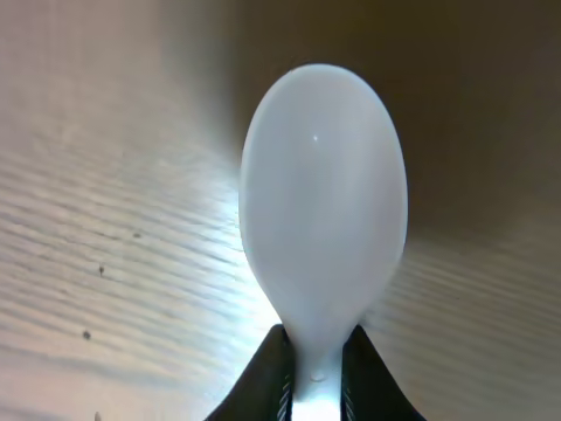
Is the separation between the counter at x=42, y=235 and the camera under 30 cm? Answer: Yes
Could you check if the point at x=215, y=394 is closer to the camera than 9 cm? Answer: No
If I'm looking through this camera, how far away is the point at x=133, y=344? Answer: 15 cm
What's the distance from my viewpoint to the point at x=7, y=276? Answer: 14 cm
